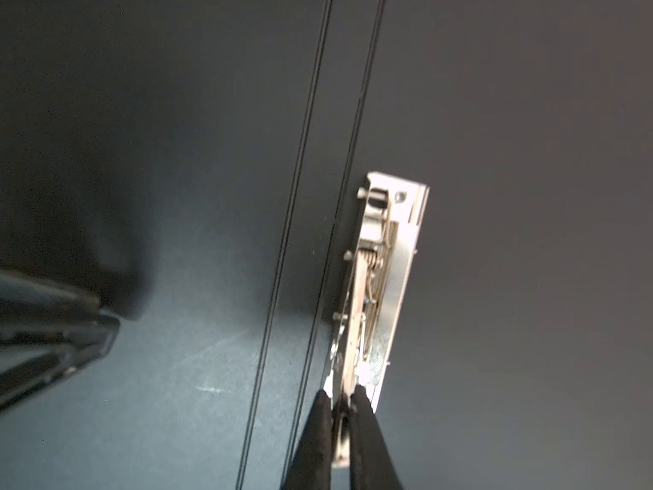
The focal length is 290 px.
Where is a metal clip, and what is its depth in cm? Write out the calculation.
Location: (382, 253)
Edge pixels: (334, 314), (395, 328)
Size in pixels = √((395 − 334)² + (328 − 314)²) = 63 px
Real size ≈ 2.7 cm
Distance from the camera = focal length × real size ÷ size in pixels = 290 × 2.7 ÷ 63 = 12.4 cm
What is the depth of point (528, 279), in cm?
13.9
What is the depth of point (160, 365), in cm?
11.7
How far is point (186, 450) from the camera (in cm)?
12.4
